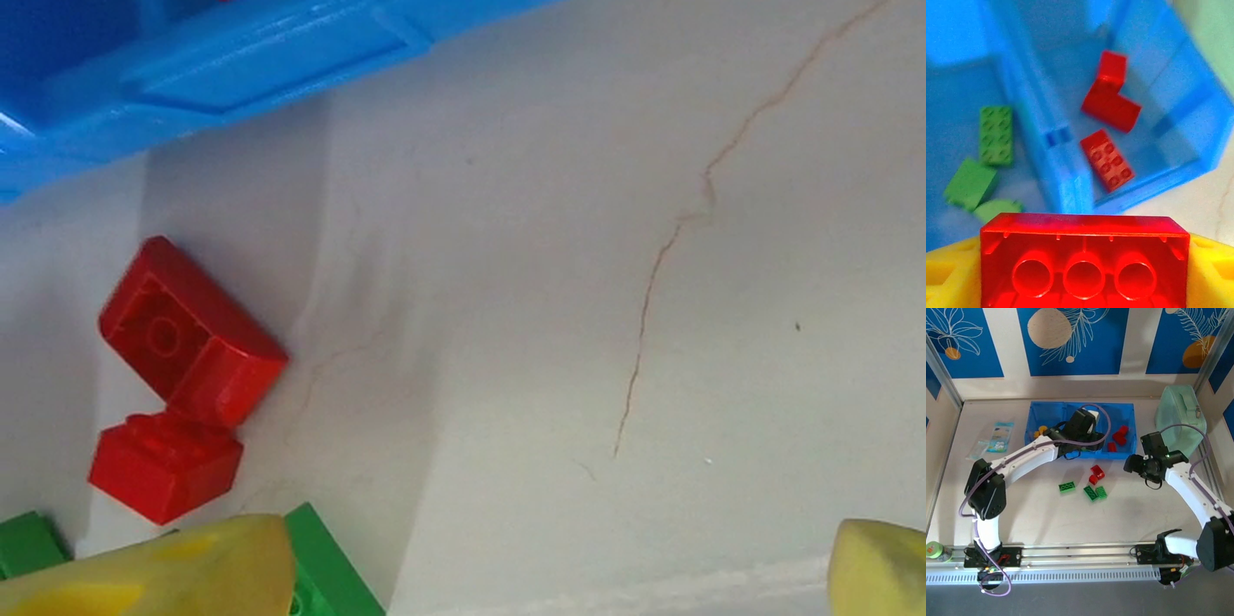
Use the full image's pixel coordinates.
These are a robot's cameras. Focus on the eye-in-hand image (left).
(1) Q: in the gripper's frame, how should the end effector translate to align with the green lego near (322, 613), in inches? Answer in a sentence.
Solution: For the TCP to aim directly at the green lego near (322, 613), the required in-plane correction is 3.0 in left and 4.4 in down.
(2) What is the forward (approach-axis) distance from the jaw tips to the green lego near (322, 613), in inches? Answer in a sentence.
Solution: Along where the gripper points, the separation between its tips and the green lego near (322, 613) is 3.1 in.
